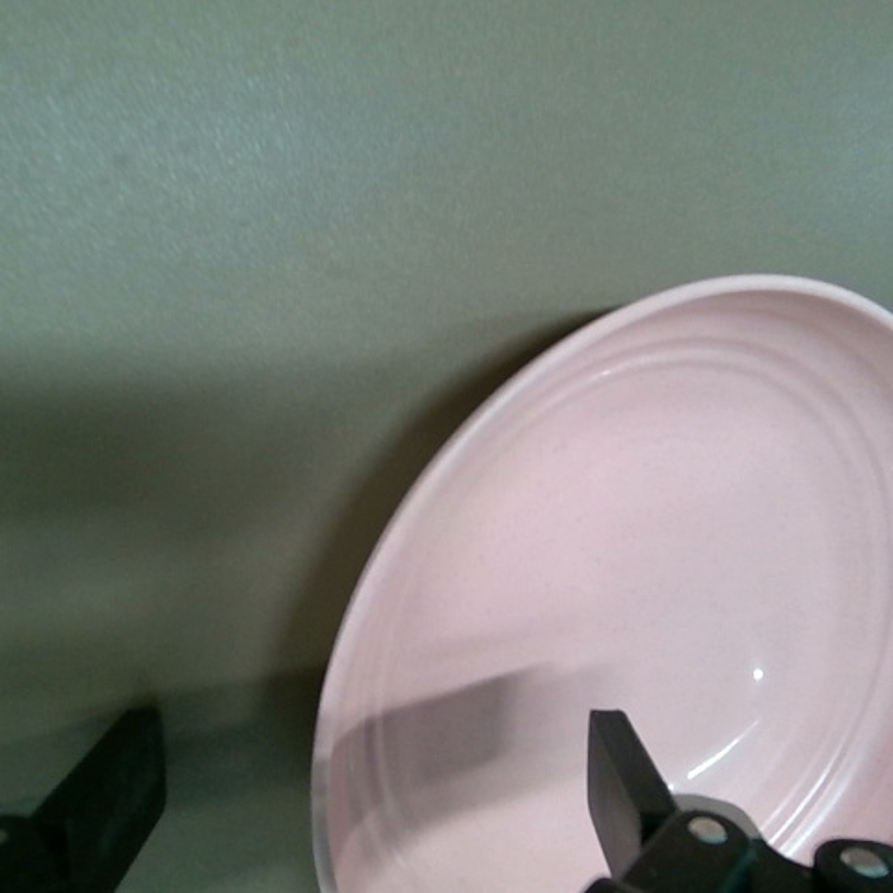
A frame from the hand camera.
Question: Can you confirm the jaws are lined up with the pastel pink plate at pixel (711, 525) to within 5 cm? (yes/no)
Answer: no

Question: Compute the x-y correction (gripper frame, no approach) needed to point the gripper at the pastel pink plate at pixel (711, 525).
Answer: right 3.4 in, up 1.6 in

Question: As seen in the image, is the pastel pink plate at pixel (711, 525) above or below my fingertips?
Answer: above

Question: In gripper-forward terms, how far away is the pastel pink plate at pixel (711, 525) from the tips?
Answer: around 1.1 in

